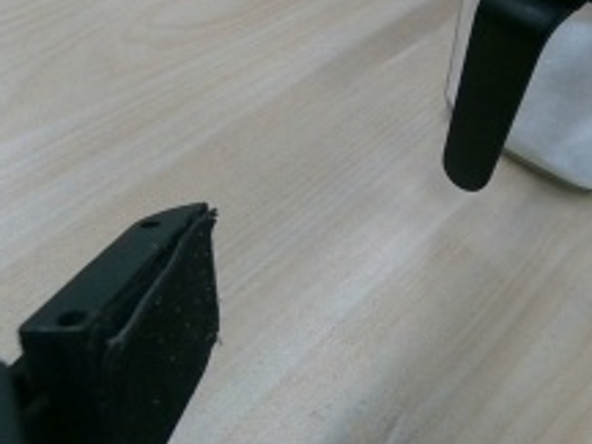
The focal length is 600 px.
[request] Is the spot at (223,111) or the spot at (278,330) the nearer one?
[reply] The spot at (278,330).
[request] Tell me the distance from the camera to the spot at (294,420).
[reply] Approx. 15.1 centimeters.
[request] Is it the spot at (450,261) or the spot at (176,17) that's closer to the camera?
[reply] The spot at (450,261).
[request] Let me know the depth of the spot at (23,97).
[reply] Approx. 22.7 centimeters.
